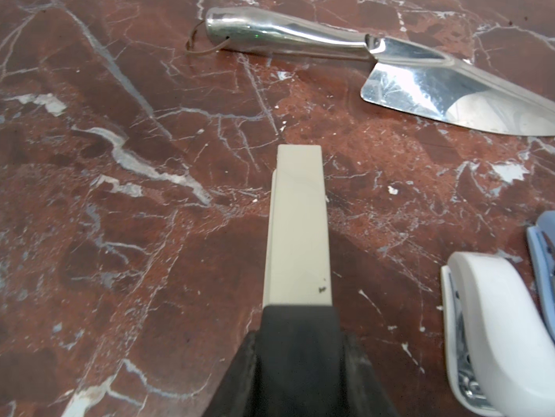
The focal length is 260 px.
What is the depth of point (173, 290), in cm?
14.2
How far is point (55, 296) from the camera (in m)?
0.14
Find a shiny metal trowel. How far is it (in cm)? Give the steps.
Position in the image: (421, 82)
Edges: (392, 108), (410, 42)
Size in pixels = sqrt((410 - 392)^2 + (108 - 42)^2) = 68 px
Actual size ≈ 4.7 cm
Depth = focal length * actual size / size in pixels = 260 * 4.7 / 68 = 18.0 cm
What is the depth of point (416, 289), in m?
0.14
